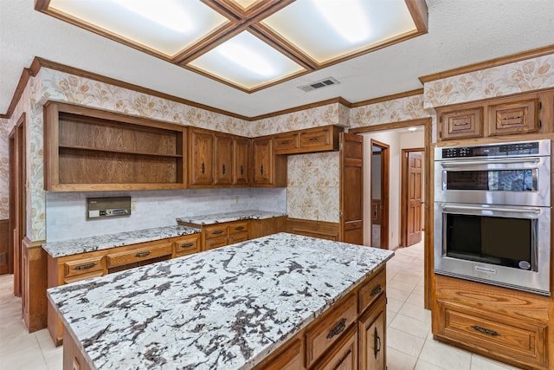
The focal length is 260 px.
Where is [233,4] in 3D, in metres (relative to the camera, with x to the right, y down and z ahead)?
(-0.25, -1.02, 1.45)

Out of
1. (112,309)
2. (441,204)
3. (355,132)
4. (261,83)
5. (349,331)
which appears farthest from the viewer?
(355,132)

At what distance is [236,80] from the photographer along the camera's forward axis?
267 centimetres

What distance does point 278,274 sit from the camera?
1356mm

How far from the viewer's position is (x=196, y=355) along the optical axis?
0.72 metres

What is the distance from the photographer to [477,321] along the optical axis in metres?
2.16

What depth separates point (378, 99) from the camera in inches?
128

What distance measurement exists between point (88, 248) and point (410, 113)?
3.65 m

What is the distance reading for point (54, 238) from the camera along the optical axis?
2.58m

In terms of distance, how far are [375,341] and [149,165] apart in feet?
10.2

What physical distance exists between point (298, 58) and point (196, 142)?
6.35ft

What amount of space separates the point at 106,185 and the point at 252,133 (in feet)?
7.52

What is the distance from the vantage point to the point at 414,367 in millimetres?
2033

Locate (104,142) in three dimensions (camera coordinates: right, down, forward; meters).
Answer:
(-1.99, -0.49, 2.96)

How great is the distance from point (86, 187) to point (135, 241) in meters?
0.70

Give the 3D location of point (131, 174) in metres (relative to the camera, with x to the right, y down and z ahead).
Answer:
(-1.82, -0.13, 3.20)

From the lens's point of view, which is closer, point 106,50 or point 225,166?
point 106,50

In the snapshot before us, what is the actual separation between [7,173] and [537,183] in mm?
6343

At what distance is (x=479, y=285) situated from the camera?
214 centimetres

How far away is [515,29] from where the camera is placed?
1773 millimetres

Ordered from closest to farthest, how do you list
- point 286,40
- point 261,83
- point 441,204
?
point 286,40 < point 441,204 < point 261,83

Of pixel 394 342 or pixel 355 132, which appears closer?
pixel 394 342

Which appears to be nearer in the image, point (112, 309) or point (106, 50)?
point (112, 309)
